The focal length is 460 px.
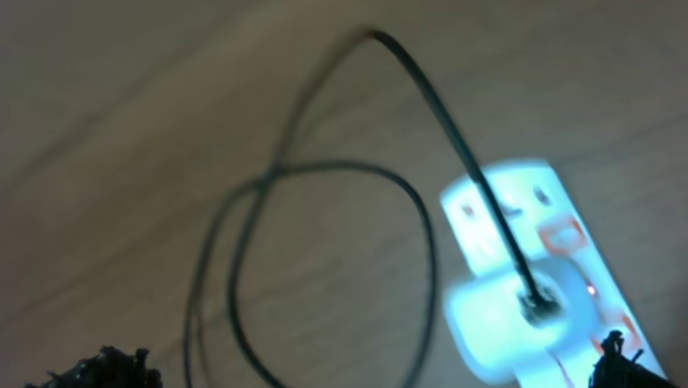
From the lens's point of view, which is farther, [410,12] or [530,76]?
[410,12]

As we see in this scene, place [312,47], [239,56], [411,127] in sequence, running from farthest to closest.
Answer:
[239,56] > [312,47] > [411,127]

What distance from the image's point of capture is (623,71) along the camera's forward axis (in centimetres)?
26.4

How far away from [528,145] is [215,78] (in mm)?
289

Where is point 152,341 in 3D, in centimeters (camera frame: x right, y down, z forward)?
(-16.4, 12.7, 40.2)

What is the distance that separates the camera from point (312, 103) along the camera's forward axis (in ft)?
1.224

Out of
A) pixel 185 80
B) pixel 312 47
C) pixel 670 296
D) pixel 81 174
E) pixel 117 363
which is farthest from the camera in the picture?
pixel 81 174

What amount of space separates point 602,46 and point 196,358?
0.368m

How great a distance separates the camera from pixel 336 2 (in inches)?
15.15

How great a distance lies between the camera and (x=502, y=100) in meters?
0.296

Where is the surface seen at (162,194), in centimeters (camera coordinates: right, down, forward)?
(-16.7, 0.0, 43.6)

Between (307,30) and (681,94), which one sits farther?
(307,30)

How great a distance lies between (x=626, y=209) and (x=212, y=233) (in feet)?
1.006

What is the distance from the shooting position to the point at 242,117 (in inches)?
16.08

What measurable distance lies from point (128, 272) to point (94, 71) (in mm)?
197

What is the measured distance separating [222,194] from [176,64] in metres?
0.157

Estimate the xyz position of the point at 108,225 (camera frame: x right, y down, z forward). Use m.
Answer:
(-0.231, 0.031, 0.465)

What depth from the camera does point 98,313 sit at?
44.4cm

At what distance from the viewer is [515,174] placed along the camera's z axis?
0.841ft

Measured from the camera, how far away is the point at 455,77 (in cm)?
31.6

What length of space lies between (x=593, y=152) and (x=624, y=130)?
0.021m

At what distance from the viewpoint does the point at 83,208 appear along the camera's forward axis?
1.614 ft

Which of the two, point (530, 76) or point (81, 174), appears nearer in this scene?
point (530, 76)
